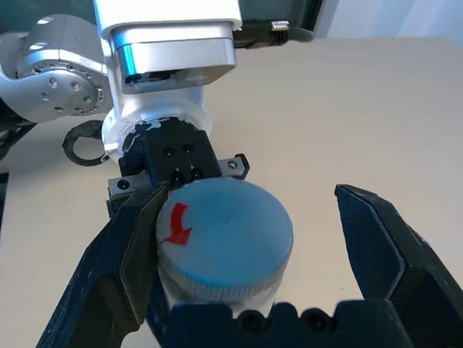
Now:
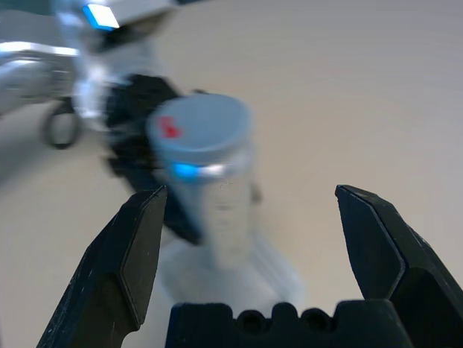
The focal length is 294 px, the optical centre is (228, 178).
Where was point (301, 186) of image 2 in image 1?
[328, 263]
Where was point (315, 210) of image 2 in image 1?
[339, 298]
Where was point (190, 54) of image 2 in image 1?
[244, 82]
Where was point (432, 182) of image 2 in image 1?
out of view
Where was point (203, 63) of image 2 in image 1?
[255, 96]
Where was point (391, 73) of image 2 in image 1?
[455, 155]
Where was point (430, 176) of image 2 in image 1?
out of view
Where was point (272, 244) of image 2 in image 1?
hidden
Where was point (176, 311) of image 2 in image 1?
on the gripper
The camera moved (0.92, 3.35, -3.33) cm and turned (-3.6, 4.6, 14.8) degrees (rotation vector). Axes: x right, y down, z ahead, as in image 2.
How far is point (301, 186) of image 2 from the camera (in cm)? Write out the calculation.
In image 1: (328, 263)
Lens distortion: small
With the camera's turn undone = (328, 263) rotated by (3.6, -4.6, -14.8) degrees = (317, 217)
Shift in y = 217 - 186 = 31 px
Pixels from centre = 217 - 178 = 39 px
Depth = (focal length * move down - pixels from centre * move ahead) / shift = (294 * 3.35 - 39 * (-3.33)) / 31 = (984.9 - (-129.87)) / 31 = 1114.77 / 31 = 36.0 cm
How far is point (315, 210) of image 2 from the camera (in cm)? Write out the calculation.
In image 1: (339, 298)
Lens distortion: small
With the camera's turn undone = (339, 298) rotated by (3.6, -4.6, -14.8) degrees = (334, 246)
Shift in y = 246 - 210 = 36 px
Pixels from centre = 246 - 178 = 68 px
Depth = (focal length * move down - pixels from centre * move ahead) / shift = (294 * 3.35 - 68 * (-3.33)) / 36 = (984.9 - (-226.44)) / 36 = 1211.34 / 36 = 33.6 cm
